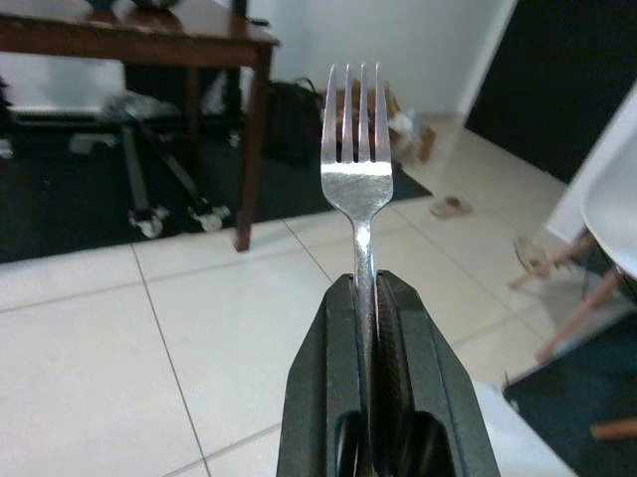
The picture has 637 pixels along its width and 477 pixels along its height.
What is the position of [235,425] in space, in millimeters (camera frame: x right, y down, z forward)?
(-180, 413, 867)

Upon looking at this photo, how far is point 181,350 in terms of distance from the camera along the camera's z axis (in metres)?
0.989

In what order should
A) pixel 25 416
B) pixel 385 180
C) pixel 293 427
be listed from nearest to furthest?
pixel 293 427
pixel 385 180
pixel 25 416

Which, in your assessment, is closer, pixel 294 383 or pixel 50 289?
pixel 294 383

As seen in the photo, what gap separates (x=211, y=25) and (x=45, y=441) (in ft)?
3.184

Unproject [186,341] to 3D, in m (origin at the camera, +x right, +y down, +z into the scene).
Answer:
(-0.332, 0.269, 1.012)

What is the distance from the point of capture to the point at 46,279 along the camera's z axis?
1090mm

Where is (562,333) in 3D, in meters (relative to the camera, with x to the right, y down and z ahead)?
(0.685, 0.279, 1.130)

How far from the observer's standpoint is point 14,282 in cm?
106.0

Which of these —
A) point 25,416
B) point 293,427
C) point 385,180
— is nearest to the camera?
point 293,427

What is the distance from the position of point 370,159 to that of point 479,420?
0.083 meters

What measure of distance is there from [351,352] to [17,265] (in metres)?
1.330

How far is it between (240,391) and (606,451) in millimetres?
888

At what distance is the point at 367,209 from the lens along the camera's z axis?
117 millimetres

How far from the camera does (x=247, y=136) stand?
1.093 m

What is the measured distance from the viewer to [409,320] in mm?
78

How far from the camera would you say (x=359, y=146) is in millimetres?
128

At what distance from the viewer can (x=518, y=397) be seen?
1.052 m

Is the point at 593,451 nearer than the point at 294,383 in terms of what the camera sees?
No

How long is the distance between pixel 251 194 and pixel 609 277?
3.338 ft

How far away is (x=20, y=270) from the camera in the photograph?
3.598ft

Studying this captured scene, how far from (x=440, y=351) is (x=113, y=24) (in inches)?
38.62

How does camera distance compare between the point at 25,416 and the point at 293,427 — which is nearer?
the point at 293,427
